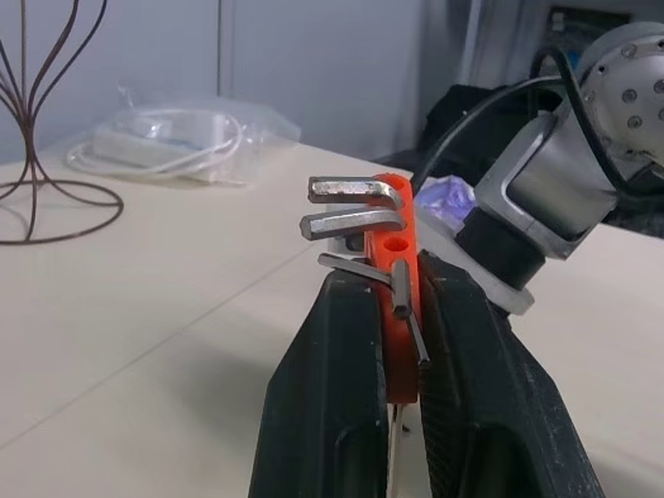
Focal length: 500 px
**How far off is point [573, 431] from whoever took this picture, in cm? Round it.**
6 cm

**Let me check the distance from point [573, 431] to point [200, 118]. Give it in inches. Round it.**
24 in

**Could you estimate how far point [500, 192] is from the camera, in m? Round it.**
0.24 m

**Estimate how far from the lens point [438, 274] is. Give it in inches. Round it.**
3 in

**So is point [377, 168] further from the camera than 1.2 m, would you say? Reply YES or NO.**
NO

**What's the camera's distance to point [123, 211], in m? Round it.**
0.50 m

